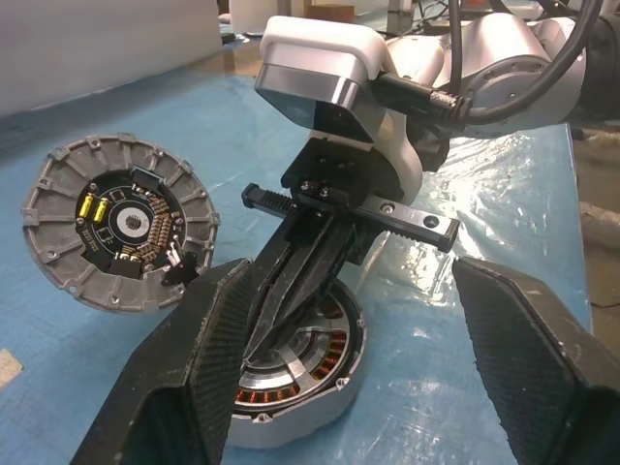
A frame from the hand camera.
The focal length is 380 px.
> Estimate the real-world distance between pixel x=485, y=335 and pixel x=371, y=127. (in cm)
9.8 cm.
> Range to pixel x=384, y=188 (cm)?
18.0 cm.
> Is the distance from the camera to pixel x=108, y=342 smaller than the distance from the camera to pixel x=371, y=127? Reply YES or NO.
NO.
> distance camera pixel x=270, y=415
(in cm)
15.1 cm.
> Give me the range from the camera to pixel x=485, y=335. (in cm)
8.6 cm.
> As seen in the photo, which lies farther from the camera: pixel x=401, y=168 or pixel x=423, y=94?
Pixel x=401, y=168.
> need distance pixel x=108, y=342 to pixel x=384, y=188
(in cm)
17.4 cm.
